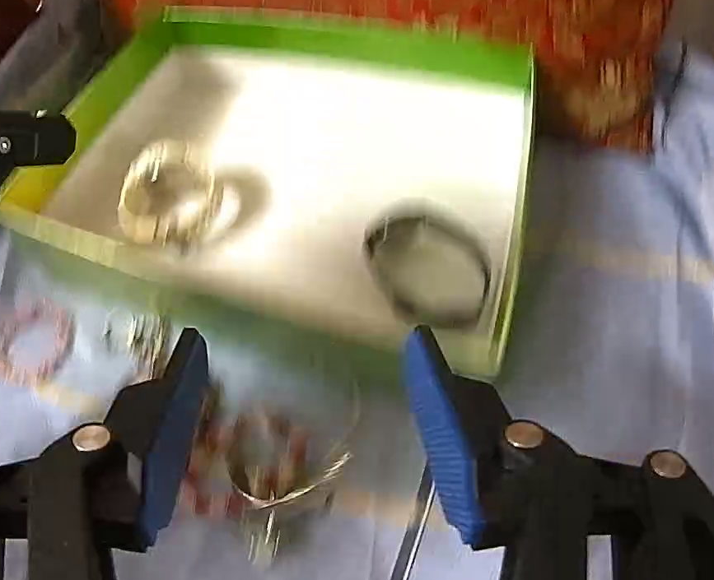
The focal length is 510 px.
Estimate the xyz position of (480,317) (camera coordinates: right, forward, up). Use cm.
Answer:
(6.5, 26.1, -1.5)

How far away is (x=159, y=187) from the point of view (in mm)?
301

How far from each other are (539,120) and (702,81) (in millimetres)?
160

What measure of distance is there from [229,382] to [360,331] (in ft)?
0.326

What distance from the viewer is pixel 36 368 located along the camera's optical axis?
25.9 centimetres

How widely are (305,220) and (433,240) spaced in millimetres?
78

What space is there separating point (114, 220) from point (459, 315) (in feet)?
0.748

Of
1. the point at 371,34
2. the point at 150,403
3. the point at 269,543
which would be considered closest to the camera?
the point at 150,403

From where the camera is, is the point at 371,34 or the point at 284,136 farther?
the point at 284,136

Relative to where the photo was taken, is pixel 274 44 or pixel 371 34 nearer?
pixel 371 34

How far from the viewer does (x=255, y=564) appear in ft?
0.686

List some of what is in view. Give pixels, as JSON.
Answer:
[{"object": "red bead bracelet", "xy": [268, 438]}, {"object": "pink bead bracelet", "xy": [34, 339]}]

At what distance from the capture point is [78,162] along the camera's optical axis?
0.958ft

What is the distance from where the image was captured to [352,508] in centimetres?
22.4

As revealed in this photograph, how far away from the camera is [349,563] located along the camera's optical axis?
0.689ft

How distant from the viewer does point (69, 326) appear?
27.5cm

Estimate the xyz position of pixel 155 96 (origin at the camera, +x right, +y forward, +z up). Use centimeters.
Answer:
(-15.4, 34.7, 14.6)

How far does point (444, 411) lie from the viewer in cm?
9.3
